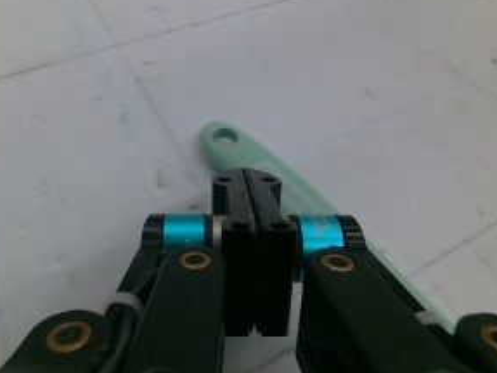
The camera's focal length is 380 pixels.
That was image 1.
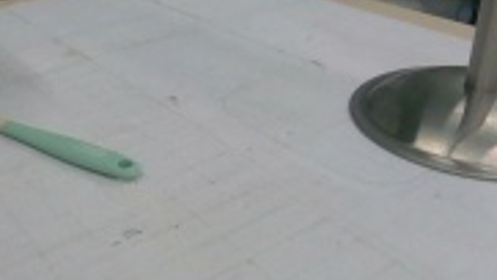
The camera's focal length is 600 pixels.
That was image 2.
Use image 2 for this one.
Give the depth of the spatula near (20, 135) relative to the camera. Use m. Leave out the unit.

0.347

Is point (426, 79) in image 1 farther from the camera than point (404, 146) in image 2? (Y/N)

N.

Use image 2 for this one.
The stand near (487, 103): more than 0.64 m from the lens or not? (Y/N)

N.

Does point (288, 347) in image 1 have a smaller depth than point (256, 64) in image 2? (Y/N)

Y.

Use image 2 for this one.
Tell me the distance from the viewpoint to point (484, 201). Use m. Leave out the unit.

0.298

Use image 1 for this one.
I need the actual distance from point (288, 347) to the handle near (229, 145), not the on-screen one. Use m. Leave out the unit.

0.065

